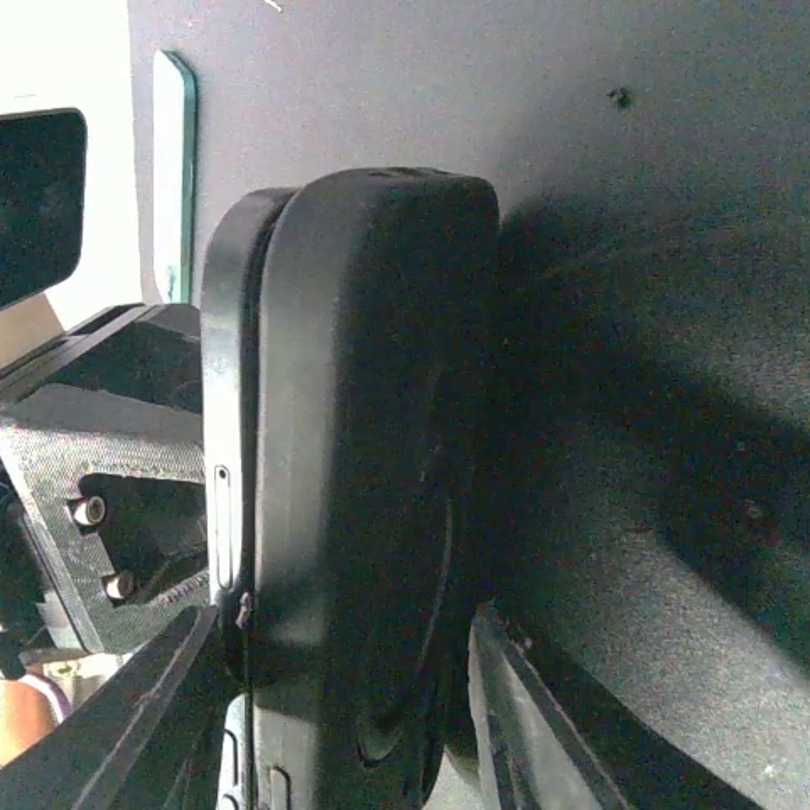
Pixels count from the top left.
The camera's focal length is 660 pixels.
Operator: Tell me whether the hand should shift up or down, as the wrist camera sees it, to point at the slim phone at <228, 424>.
Robot: up
Operator: From this vantage point, how far off is the thicker black case at <378, 439>, in inches? Just the number.
Robot: 3
Operator: The slim phone at <228, 424> sits on which side of the fingers, left or right?
Robot: left
Operator: Gripper pointing at the thicker black case at <378, 439> with under 0.63 inches of offset from its axis?
Robot: no
